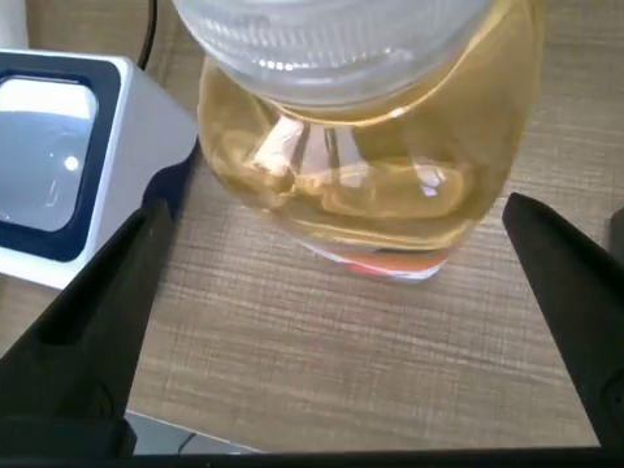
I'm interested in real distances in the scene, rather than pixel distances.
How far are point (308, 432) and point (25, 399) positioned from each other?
0.151 m

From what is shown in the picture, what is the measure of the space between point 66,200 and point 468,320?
0.603 ft

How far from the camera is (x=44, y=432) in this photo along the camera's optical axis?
0.058 m

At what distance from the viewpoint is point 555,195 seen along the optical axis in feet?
0.651

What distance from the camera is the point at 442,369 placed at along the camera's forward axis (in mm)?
189

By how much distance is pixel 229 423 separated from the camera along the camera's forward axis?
20.2 centimetres

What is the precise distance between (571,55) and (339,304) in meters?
0.170

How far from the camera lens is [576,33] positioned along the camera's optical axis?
0.710 ft

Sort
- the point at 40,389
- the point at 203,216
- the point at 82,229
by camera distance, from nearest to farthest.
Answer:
the point at 40,389, the point at 82,229, the point at 203,216

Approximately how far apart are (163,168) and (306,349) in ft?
0.365

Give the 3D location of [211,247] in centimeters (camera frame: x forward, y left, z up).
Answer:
(22.4, 5.3, -0.7)

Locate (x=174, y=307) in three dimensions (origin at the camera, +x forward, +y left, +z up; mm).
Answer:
(220, 72, -38)

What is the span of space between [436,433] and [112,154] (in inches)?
7.16

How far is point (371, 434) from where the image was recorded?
0.619ft

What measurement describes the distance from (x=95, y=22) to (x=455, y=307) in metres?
0.290

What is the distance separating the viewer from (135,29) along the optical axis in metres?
0.272

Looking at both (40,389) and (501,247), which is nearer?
(40,389)

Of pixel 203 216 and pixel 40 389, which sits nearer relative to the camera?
pixel 40 389

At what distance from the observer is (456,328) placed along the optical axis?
0.631 ft

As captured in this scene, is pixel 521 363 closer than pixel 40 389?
No

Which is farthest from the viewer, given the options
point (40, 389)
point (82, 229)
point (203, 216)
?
point (203, 216)

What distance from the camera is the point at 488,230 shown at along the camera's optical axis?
200 mm

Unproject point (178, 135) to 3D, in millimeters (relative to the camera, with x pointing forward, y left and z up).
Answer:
(211, 67, 49)
